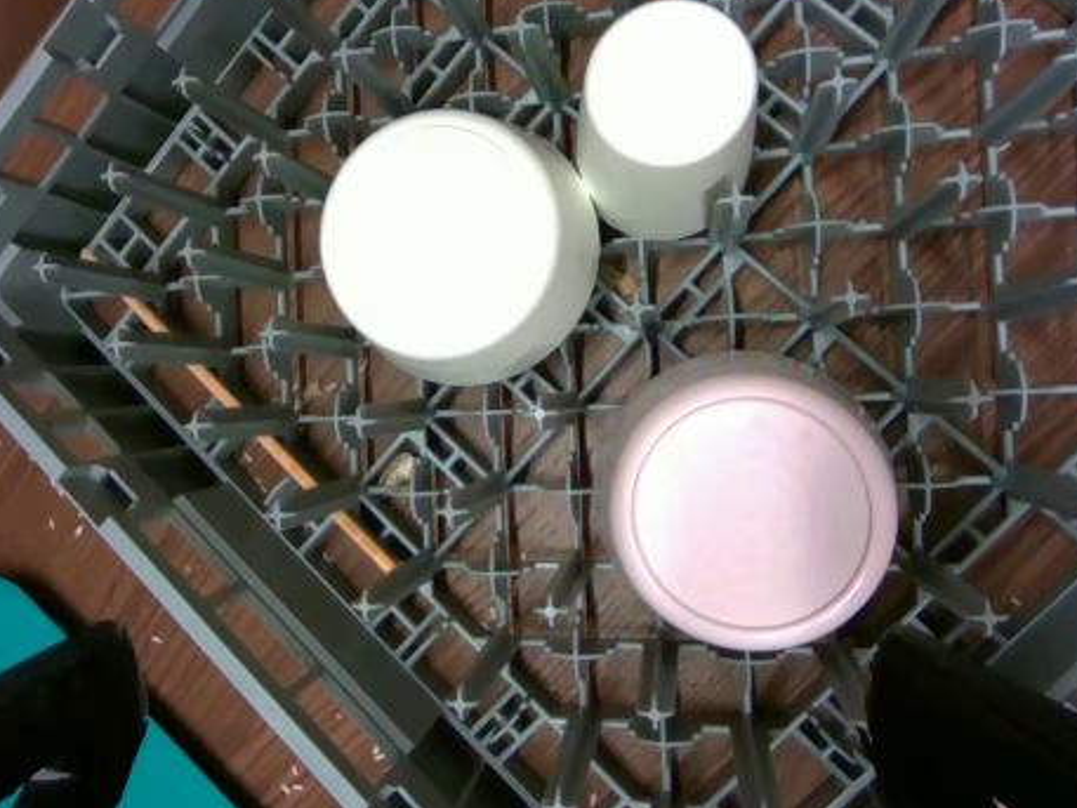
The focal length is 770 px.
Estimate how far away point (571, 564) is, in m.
0.36
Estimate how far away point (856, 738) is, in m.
0.34
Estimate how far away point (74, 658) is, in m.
0.08
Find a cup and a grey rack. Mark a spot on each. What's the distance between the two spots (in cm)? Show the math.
Cup: at (458, 222), depth ≈ 29.5 cm
Grey rack: at (88, 234), depth ≈ 42.2 cm
Difference in the image plane ≈ 21.4 cm
Depth difference = 42.2 - 29.5 = 12.7 cm
Straight-line distance = sqrt(difference in the image plane^2 + depth difference^2) = sqrt(21.4^2 + 12.7^2) = 24.9 cm
